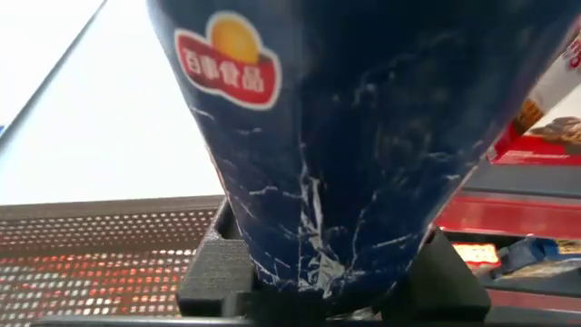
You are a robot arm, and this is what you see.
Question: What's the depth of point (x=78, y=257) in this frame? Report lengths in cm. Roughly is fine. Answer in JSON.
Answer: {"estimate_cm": 38}

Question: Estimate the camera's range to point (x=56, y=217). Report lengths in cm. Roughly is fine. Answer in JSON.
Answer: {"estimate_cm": 33}

